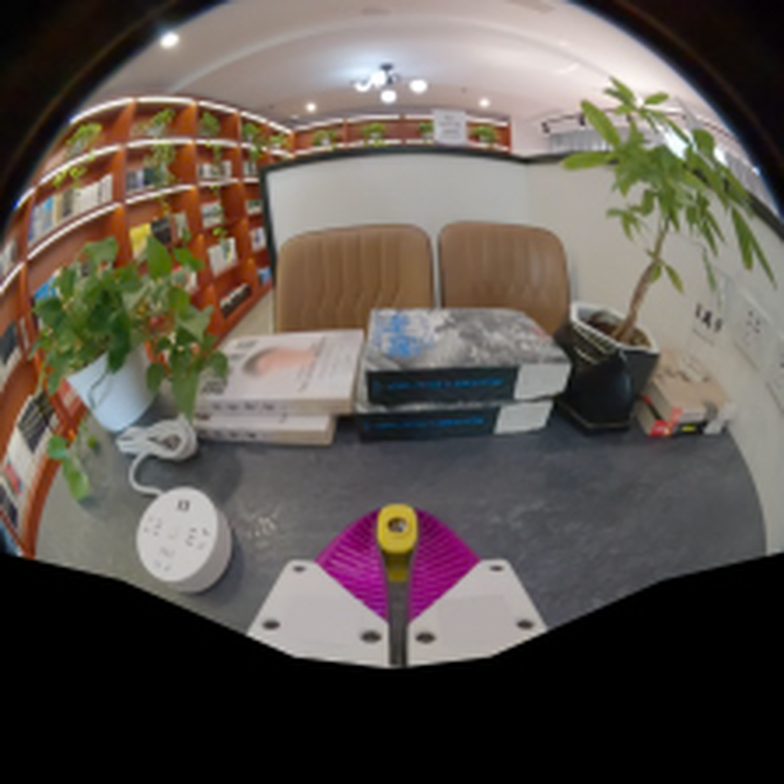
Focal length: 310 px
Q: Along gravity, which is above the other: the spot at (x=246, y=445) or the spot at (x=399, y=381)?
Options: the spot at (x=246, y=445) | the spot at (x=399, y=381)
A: the spot at (x=399, y=381)
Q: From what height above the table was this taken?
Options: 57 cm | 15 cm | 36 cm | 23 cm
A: 23 cm
